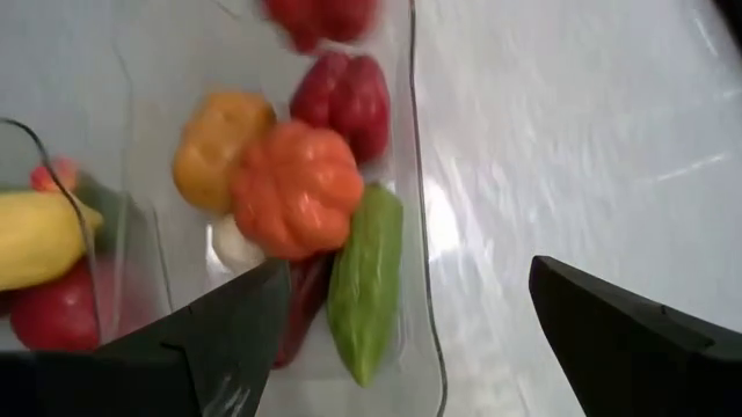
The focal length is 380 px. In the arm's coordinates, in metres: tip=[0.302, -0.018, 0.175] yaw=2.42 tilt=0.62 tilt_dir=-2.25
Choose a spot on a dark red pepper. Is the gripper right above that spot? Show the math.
Dark red pepper: pixel (343, 101)
Spot straight below the gripper: (395, 295)
Gap right in the image ≈ -0.034 m
Gap up in the image ≈ 0.123 m
Image right, in the arm's axes = (cos(yaw), sin(yaw)) = (cos(2.42), sin(2.42)) = (-0.751, 0.661)
Image up, in the arm's axes = (-sin(yaw), cos(yaw)) = (-0.661, -0.751)
Move = gap right × image right + gap up × image up = -0.034 × (-0.751, 0.661) + 0.123 × (-0.661, -0.751) = (-0.056, -0.115) m
Target = tip + move = (0.302, -0.018) + (-0.056, -0.115) = (0.246, -0.133) m
Distance to move = √((-0.056)² + (-0.115)²) = 0.128 m
Lined up (within 0.02 m)? 0.128 ≥ 0.02, so no
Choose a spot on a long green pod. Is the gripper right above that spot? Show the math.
Long green pod: pixel (365, 279)
Spot straight below the gripper: (395, 295)
Gap right in the image ≈ -0.019 m
Gap up in the image ≈ 0.009 m
Image right, in the arm's axes = (cos(yaw), sin(yaw)) = (cos(2.42), sin(2.42)) = (-0.751, 0.661)
Image up, in the arm's axes = (-sin(yaw), cos(yaw)) = (-0.661, -0.751)
Move = gap right × image right + gap up × image up = -0.019 × (-0.751, 0.661) + 0.009 × (-0.661, -0.751) = (0.008, -0.019) m
Target = tip + move = (0.302, -0.018) + (0.008, -0.019) = (0.310, -0.037) m
Distance to move = √(0.008² + (-0.019)²) = 0.021 m
Lined up (within 0.02 m)? 0.021 ≥ 0.02, so no
